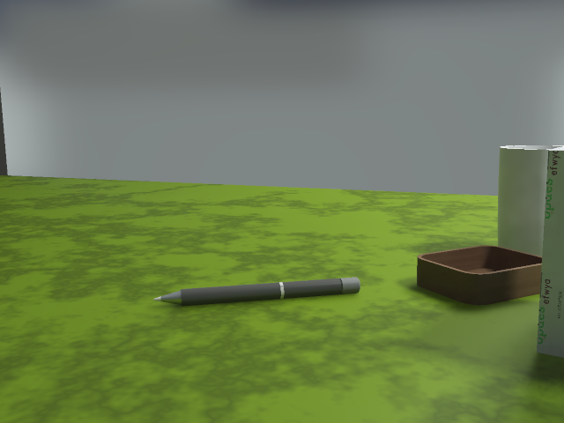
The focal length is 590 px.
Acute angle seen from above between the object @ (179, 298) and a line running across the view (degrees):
12
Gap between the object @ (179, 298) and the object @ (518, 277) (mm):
43
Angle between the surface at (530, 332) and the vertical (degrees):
90
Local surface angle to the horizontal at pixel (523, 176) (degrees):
90
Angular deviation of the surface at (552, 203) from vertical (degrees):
0
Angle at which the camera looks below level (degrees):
9
